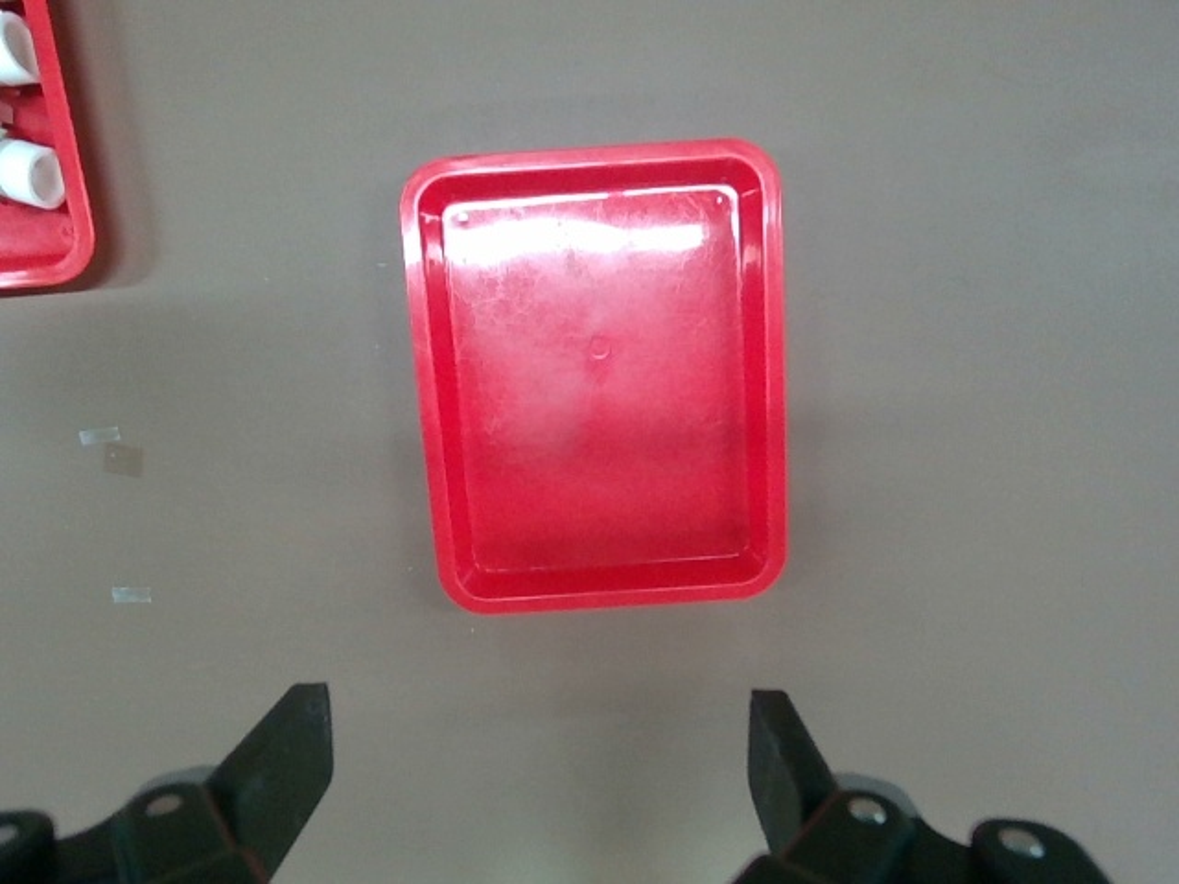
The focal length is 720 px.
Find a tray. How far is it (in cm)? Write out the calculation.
Location: (595, 286)
Opposite edges: (587, 150), (616, 604)
Span in pixels = √((616 - 587)² + (604 - 150)²) = 455 px
True span ≈ 32.9 cm
Depth = focal length · true span / span in pixels = 720 · 32.9 / 455 = 52.1 cm
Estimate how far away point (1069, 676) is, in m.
0.586
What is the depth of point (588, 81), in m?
0.503
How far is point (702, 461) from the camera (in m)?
0.553
